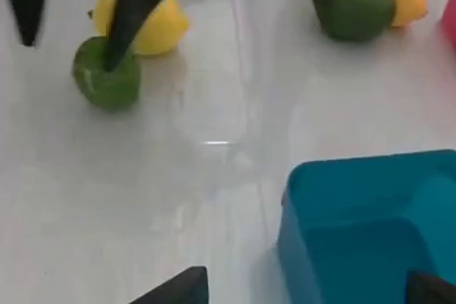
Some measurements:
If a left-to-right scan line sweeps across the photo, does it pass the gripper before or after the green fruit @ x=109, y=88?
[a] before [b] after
[b] after
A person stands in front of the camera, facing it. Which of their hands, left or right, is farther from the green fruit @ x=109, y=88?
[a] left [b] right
[a] left
